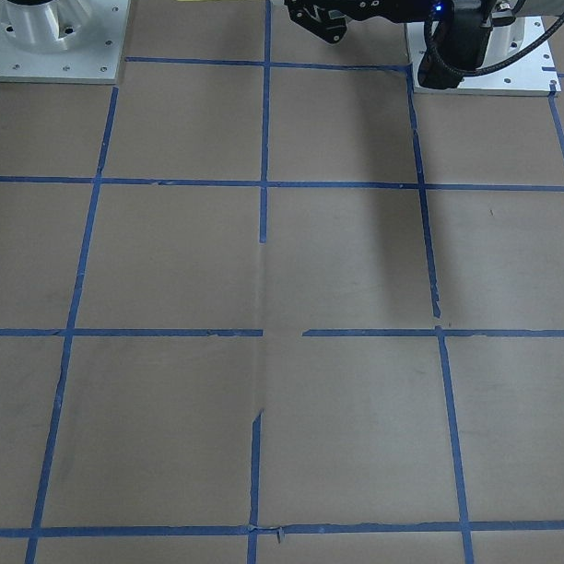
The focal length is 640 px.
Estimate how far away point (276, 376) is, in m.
0.82
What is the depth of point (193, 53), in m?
1.09
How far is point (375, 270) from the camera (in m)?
0.91
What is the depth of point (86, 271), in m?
0.89
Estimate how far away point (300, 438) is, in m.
0.79
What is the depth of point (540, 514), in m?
0.75
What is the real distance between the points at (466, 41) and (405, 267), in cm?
46.8
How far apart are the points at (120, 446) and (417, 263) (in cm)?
46.0
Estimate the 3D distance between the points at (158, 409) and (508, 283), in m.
0.50
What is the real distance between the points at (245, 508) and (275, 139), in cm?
53.8
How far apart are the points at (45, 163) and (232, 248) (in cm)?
32.2
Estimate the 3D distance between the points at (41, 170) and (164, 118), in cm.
20.4
